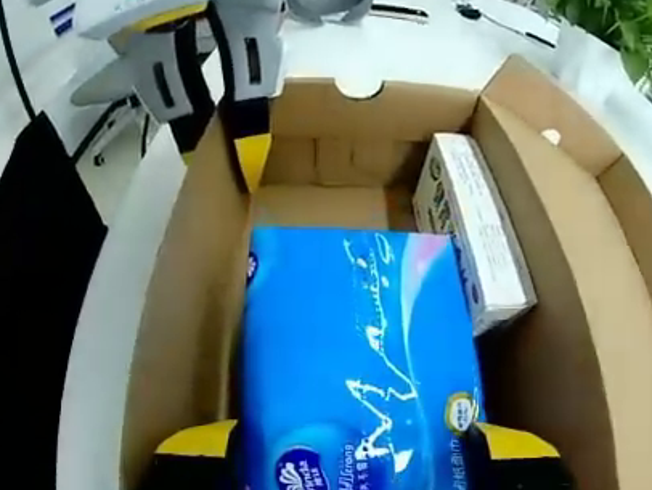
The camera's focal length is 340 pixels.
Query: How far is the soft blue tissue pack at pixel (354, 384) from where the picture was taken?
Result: It's roughly 11.0 cm from the lens.
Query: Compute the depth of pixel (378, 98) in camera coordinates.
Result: I'd estimate 18.6 cm.
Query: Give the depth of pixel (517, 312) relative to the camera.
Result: I'd say 12.8 cm.
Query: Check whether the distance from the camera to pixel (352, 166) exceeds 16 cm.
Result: Yes
